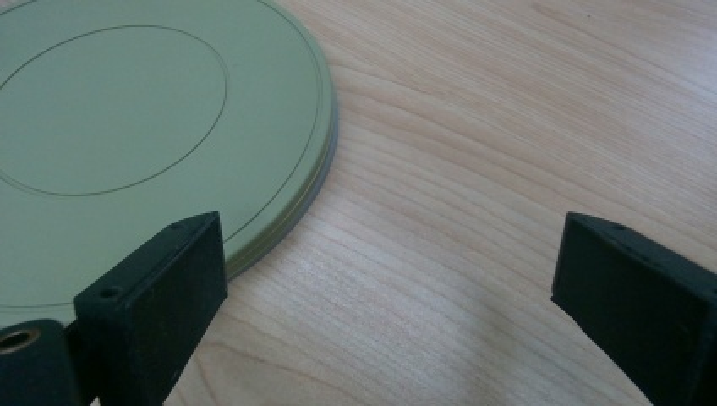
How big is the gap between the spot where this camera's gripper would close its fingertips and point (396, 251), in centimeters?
1.8

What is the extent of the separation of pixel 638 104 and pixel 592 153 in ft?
0.14

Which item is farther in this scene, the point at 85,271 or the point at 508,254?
the point at 508,254

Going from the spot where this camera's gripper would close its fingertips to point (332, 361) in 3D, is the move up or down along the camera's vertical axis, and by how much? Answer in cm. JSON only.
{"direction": "down", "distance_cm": 4.1}

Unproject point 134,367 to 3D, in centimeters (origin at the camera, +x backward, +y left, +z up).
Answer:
(-5.7, 3.5, -2.6)

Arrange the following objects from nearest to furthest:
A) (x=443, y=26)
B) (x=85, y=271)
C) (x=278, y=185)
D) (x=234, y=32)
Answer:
(x=85, y=271) → (x=278, y=185) → (x=234, y=32) → (x=443, y=26)

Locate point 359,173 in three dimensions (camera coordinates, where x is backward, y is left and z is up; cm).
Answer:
(-14.1, -0.1, 1.1)

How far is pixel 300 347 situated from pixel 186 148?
0.253ft

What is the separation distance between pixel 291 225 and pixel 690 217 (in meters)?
0.15

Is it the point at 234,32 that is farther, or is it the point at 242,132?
the point at 234,32

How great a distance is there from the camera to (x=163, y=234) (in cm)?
7.5

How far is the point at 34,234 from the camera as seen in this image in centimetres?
11.2

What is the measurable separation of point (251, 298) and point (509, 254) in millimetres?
89

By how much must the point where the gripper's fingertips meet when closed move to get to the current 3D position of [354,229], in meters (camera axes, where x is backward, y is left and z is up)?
(-0.018, 0.010, -0.003)

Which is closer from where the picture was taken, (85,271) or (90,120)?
(85,271)

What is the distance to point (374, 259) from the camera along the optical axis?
4.93 inches

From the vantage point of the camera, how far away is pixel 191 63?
145mm

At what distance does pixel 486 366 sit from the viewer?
0.363ft

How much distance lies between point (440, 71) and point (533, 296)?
10.5cm

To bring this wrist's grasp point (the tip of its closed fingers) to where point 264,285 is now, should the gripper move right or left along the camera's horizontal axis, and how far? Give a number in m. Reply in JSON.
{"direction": "left", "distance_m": 0.039}

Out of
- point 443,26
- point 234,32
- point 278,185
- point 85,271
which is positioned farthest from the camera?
point 443,26

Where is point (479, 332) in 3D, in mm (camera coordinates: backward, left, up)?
(-115, -38, -41)

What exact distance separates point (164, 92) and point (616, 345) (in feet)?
0.51

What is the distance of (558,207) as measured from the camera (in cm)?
13.7

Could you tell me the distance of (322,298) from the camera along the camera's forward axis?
0.12 meters

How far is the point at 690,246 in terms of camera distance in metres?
0.13

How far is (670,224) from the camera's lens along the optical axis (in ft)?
0.45
